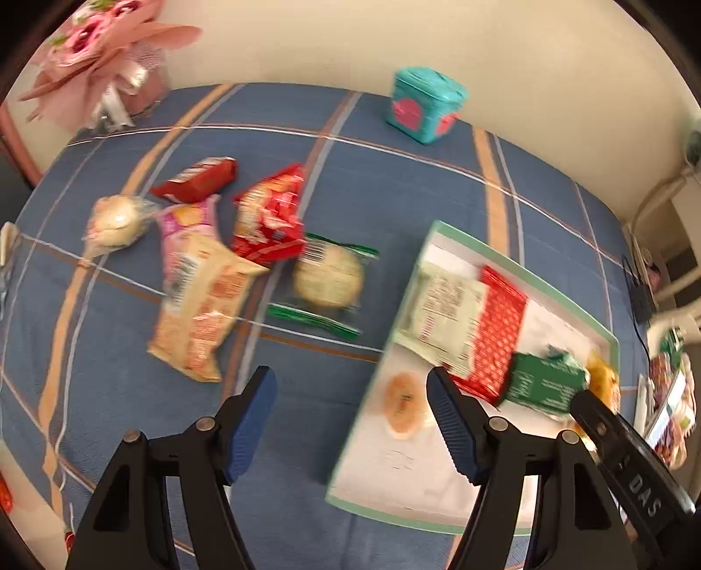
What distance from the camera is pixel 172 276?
0.15 m

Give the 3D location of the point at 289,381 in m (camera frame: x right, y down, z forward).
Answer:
(-0.043, 0.058, 0.186)

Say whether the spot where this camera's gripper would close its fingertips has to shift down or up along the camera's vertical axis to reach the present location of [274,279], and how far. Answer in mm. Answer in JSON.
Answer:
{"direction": "up", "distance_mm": 52}

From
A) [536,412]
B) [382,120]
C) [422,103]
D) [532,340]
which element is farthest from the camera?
[382,120]

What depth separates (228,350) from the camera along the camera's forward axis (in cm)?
18.7

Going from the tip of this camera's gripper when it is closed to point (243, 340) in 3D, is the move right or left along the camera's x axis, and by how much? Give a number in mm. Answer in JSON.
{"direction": "left", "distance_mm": 80}

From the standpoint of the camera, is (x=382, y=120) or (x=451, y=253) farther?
(x=382, y=120)

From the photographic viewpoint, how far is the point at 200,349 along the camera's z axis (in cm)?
15.4

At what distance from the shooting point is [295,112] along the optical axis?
28.7cm

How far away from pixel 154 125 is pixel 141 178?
140mm

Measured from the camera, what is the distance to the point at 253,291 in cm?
20.5

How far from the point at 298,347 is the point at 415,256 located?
127 mm

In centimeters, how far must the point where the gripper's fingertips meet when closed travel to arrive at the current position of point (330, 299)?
6.9

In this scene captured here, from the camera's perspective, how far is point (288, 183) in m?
0.19

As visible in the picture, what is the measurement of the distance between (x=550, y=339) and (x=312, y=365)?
0.24 m

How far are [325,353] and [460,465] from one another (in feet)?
0.45

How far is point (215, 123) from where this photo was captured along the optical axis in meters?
0.27

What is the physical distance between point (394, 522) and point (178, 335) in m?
0.19

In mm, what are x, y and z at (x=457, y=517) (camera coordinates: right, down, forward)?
(90, 180, 158)

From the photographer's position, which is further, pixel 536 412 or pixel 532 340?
pixel 532 340

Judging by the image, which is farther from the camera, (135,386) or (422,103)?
(422,103)

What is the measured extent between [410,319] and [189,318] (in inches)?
5.90

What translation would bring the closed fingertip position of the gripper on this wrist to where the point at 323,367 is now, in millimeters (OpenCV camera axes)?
(-18, 13, 62)

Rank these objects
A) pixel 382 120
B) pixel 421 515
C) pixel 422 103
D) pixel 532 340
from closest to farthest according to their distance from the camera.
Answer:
pixel 421 515
pixel 532 340
pixel 422 103
pixel 382 120

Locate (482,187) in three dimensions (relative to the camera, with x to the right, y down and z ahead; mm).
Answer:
(159, -138, 275)

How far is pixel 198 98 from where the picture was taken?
298mm

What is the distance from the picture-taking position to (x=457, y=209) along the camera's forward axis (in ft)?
0.84
